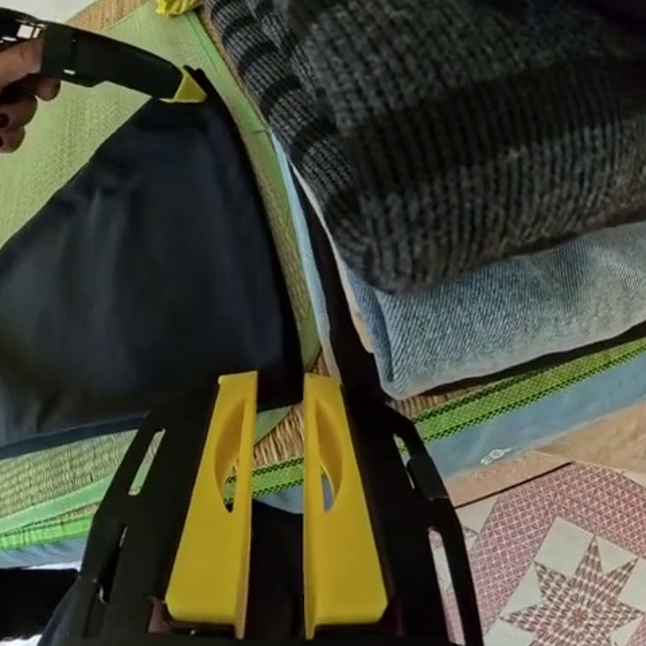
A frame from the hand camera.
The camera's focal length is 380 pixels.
Operator: How much distance separates the camera from the point at <450, 141>?
Robot: About 52 mm.
Operator: Find which of the point at <528, 335> and the point at <260, 186> lies farther from the camera.
Robot: The point at <260, 186>.
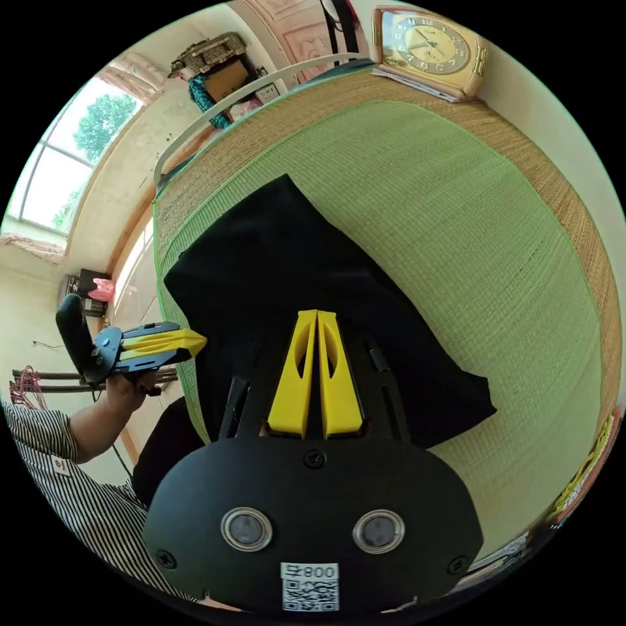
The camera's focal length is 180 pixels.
Operator: How much distance separates the camera from the point at <370, 319>?
Robot: About 180 mm.
Operator: Find which of the point at <384, 270> and the point at <418, 349> lies farther from the camera.
Robot: The point at <384, 270>.
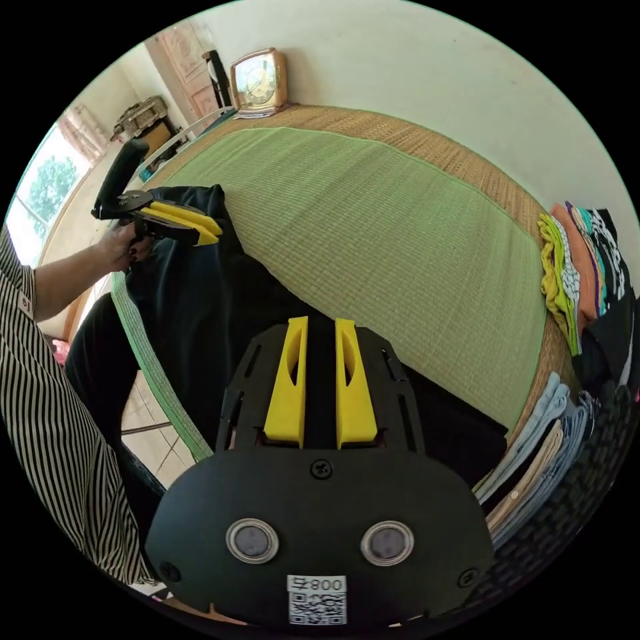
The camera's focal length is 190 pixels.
Operator: How much distance separates the camera from the point at <248, 271>?
Robot: About 282 mm.
Operator: Find which of the point at <323, 342> and the point at <405, 202> lies farther from the camera.
Robot: The point at <405, 202>.
